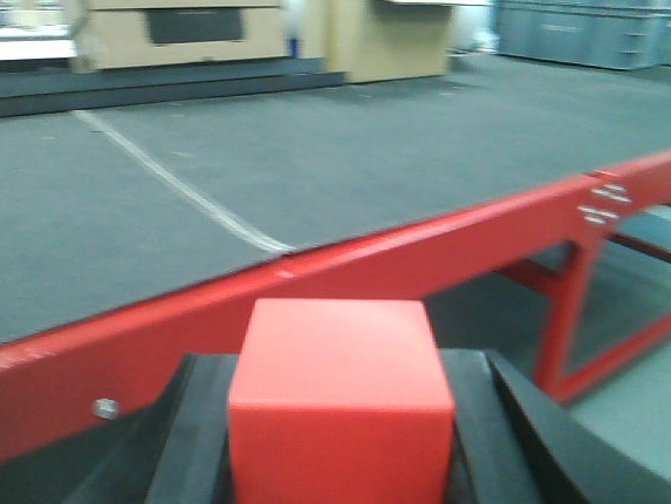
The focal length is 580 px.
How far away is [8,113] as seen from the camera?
3.964 ft

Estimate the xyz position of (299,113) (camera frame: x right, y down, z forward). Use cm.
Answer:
(-8.3, -32.0, 131.6)

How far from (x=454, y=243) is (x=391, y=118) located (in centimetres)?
56.8

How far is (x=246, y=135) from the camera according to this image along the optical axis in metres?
1.115

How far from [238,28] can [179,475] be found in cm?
154.8

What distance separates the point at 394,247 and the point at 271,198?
21.2cm

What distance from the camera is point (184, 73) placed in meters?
1.410

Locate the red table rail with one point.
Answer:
(308, 293)

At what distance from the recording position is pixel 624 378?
2255 millimetres

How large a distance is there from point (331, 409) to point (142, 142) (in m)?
1.082

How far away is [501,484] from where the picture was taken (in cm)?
8.1

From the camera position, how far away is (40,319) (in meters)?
0.552

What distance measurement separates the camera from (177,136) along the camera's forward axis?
1124 mm

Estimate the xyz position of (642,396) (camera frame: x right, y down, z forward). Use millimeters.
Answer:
(1126, 531, 2168)

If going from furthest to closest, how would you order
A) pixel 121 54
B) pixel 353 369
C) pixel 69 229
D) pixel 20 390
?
pixel 121 54 > pixel 69 229 > pixel 20 390 > pixel 353 369

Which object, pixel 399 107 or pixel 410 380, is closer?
pixel 410 380

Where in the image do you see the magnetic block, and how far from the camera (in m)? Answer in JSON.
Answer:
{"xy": [341, 409], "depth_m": 0.085}

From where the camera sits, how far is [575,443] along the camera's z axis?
81 millimetres

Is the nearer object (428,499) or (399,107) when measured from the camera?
(428,499)
